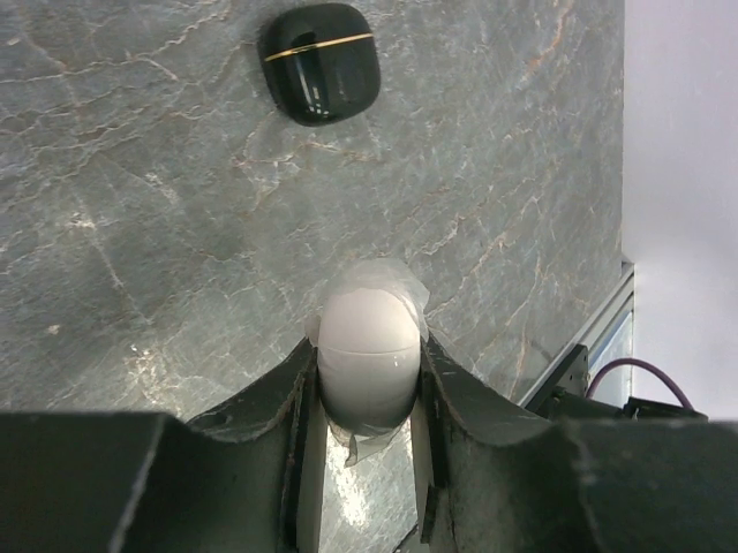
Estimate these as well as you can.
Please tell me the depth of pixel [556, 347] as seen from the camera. 45.1 centimetres
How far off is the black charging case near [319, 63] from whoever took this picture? 17.3 centimetres
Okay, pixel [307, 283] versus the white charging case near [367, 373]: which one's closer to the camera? the white charging case near [367, 373]
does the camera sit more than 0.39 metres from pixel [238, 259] no
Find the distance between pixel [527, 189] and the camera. 36.4 centimetres
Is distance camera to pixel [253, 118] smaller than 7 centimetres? no
